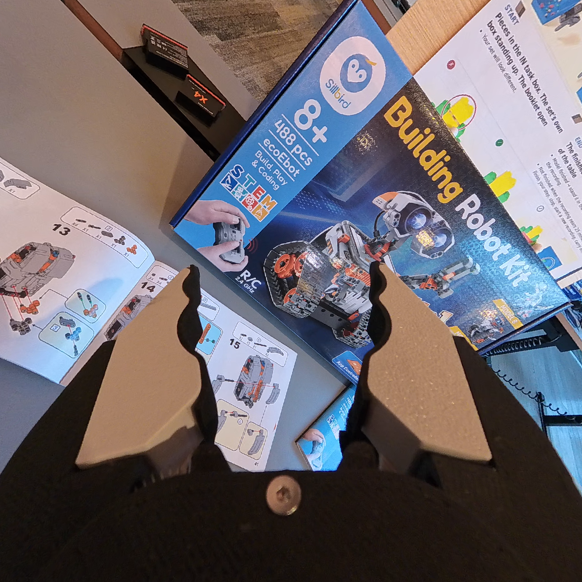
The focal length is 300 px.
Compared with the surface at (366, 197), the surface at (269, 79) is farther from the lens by 165.4 centimetres.
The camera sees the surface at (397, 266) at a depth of 27.7 centimetres.
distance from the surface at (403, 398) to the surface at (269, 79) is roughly 230.5 centimetres
